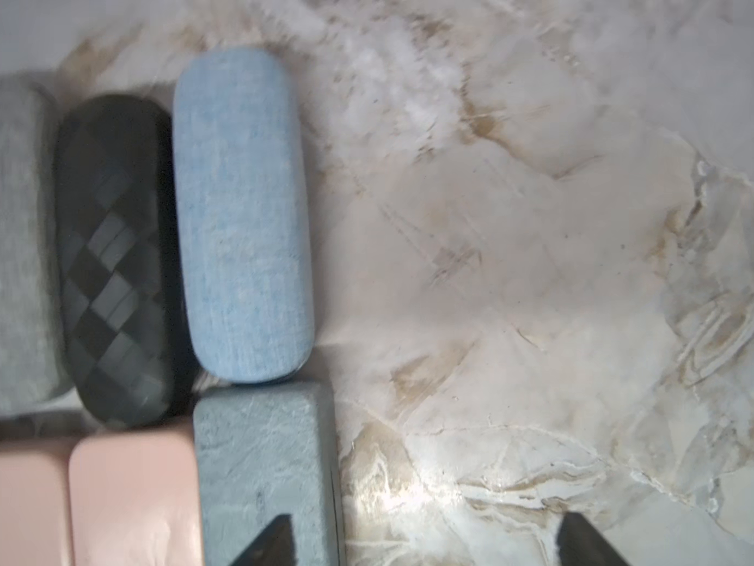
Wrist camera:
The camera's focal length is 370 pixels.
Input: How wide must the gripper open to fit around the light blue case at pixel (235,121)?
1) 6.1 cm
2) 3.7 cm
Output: 1)
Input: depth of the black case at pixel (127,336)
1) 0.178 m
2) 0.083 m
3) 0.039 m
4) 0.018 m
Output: 1)
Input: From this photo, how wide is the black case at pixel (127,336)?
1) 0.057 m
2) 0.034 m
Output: 1)
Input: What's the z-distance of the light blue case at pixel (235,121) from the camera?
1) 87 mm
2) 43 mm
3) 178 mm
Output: 3)
